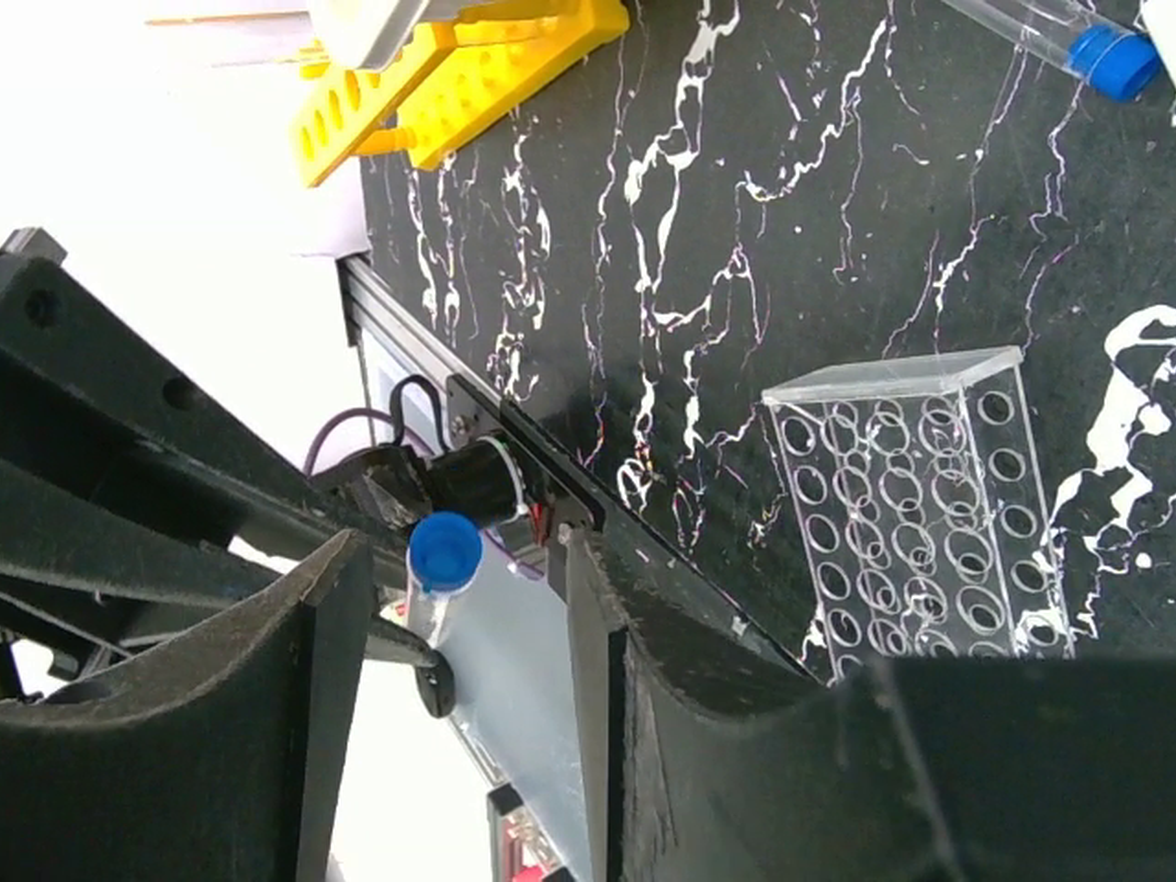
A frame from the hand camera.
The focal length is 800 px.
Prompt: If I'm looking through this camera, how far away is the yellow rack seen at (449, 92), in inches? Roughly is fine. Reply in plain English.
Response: From the viewpoint of this photo, the yellow rack seen at (449, 92) is 18in away.

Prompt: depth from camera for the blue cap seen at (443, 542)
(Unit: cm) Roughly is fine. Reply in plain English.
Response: Looking through the camera, the blue cap seen at (443, 542) is about 14cm away.

